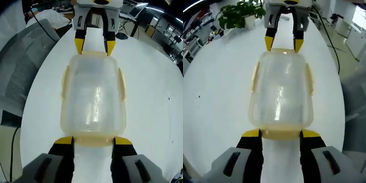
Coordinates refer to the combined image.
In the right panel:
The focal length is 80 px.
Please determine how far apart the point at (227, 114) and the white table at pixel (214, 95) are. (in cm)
About 10.9 cm apart.
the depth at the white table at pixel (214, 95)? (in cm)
Roughly 25.2 cm.
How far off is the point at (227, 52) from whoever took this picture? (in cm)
I'd say 35.3 cm.
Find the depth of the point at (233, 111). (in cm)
Estimated at 22.1 cm.
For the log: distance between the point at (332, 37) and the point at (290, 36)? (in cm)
They're about 266.3 cm apart.
